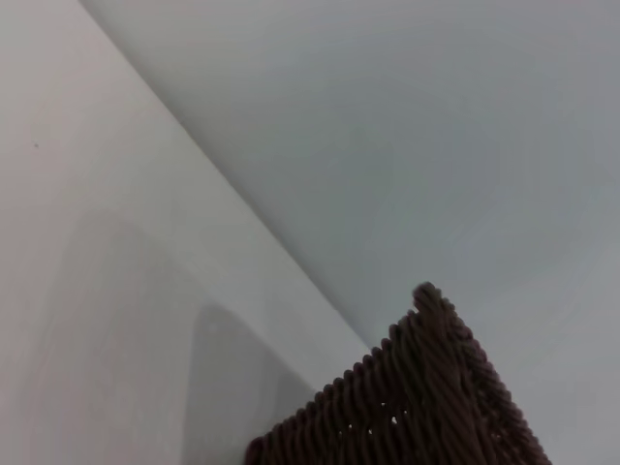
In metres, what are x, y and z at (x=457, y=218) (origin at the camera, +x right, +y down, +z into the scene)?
(0.117, -0.013, 0.451)

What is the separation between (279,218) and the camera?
1.450ft

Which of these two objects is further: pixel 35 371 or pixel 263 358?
pixel 263 358

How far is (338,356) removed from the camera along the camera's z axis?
1.475 ft

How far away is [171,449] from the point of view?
0.219 meters

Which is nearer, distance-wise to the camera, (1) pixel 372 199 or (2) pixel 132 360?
(2) pixel 132 360

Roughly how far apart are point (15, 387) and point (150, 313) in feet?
0.260

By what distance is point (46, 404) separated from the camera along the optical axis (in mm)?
176

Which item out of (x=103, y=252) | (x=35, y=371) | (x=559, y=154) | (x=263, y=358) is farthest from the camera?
(x=559, y=154)

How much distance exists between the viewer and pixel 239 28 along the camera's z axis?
0.342m

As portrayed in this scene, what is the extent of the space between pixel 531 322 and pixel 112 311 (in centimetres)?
40.8

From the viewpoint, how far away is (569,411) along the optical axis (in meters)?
0.604

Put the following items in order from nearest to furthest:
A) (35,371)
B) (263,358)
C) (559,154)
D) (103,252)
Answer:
1. (35,371)
2. (103,252)
3. (263,358)
4. (559,154)

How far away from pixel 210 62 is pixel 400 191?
0.165 m

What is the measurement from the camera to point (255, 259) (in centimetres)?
38.1

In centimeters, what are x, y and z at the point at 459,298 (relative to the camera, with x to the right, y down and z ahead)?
(13.3, 5.5, 50.6)

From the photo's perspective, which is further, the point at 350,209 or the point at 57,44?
the point at 350,209

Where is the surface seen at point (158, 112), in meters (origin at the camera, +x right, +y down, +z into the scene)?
(-0.084, -0.071, 0.344)

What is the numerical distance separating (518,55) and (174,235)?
0.794 ft

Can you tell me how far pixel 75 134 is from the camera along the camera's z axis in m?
0.253

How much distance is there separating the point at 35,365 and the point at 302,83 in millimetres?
248

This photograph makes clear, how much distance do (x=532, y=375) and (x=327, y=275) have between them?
0.239 meters

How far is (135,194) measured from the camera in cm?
27.7
